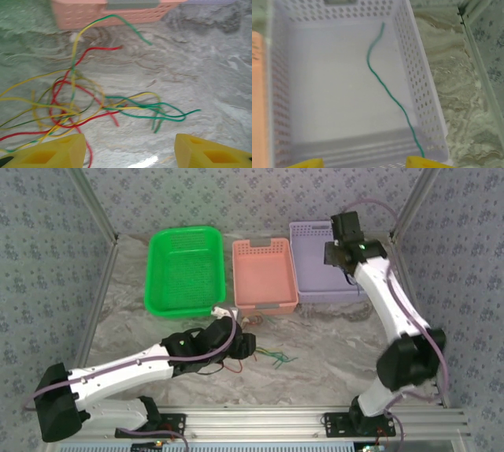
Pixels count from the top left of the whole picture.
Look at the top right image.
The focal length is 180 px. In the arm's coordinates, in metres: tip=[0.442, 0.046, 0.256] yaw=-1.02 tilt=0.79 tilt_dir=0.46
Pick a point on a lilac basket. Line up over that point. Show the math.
Lilac basket: pixel (423, 97)
Spot straight below the gripper: (353, 163)
Offset right in the picture ≈ 0.121 m
Offset up in the picture ≈ 0.106 m
Picture right, in the arm's axes = (cos(yaw), sin(yaw)) = (cos(-1.02), sin(-1.02)) = (0.523, -0.852)
Picture up, in the arm's axes = (-sin(yaw), cos(yaw)) = (0.852, 0.523)
Move = offset right × picture right + offset up × picture up = 0.121 × (0.523, -0.852) + 0.106 × (0.852, 0.523) = (0.154, -0.048) m
Target = tip + move = (0.442, 0.046) + (0.154, -0.048) = (0.596, -0.002) m
Distance to move = √(0.154² + (-0.048)²) = 0.161 m
Lined up already (within 0.02 m)? 0.161 ≥ 0.02, so no
